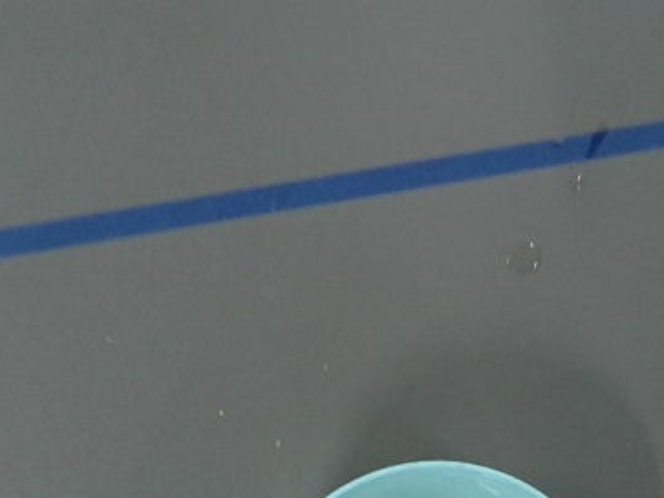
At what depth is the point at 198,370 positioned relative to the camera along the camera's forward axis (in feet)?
1.033

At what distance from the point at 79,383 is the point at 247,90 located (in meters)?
0.122

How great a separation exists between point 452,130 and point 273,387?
0.116 metres

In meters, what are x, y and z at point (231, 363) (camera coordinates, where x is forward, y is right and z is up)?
(0.315, -0.036, -0.042)

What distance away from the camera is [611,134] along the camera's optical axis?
0.315 metres

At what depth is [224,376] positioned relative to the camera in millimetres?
315

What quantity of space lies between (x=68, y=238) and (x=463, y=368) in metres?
0.151

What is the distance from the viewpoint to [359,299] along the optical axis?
1.033ft

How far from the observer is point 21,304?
0.315 metres

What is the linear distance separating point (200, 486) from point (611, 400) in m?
0.155

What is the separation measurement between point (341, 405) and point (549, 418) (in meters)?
0.078

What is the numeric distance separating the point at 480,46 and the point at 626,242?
93mm

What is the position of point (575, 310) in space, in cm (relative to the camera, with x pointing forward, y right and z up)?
(31.4, 9.2, -2.3)

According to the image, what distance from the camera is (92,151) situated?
315 millimetres

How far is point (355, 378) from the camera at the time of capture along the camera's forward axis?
31.5cm

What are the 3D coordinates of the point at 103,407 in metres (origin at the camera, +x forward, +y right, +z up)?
(0.315, -0.082, -0.057)

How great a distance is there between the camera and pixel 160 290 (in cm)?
31.5

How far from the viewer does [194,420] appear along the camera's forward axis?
1.033 ft
